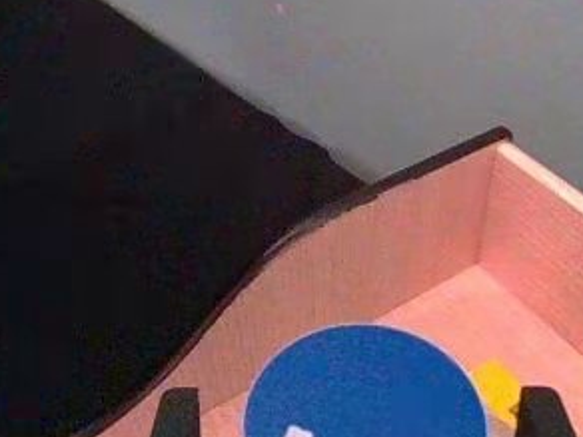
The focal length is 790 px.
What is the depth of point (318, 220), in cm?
22.2
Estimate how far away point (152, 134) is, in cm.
48.4
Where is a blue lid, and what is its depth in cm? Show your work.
Position in the image: (366, 430)
Edges: (244, 432), (488, 432)
Size in pixels = 488 - 244 = 244 px
Physical size: about 4.4 cm
Distance = focal length * physical size / size in pixels = 790 * 4.4 / 244 = 14.2 cm
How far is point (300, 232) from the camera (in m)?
0.220
